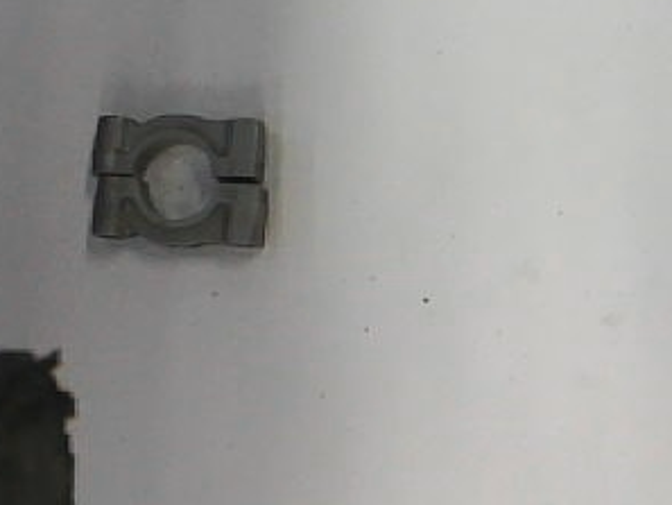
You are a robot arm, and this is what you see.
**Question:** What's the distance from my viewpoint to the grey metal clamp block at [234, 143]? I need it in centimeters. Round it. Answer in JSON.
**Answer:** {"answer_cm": 34}

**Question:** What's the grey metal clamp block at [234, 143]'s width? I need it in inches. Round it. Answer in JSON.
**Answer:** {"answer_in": 2}

